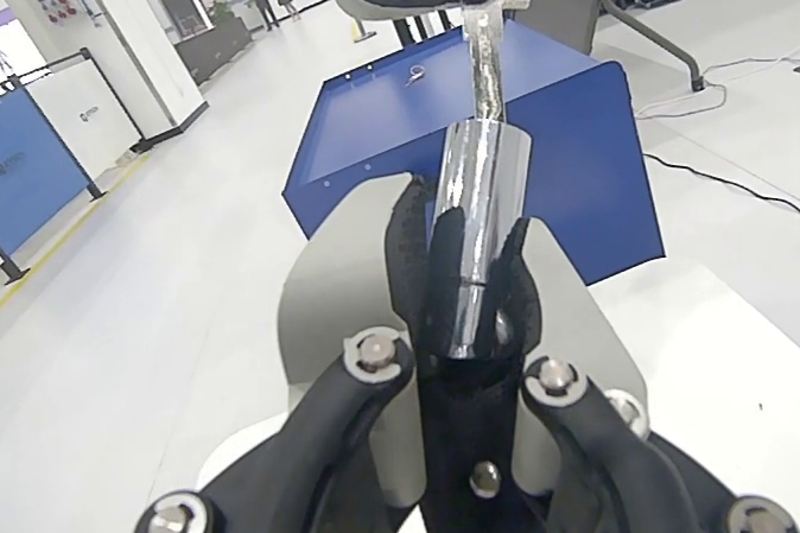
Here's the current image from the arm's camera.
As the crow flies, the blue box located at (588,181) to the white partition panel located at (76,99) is 580 cm.
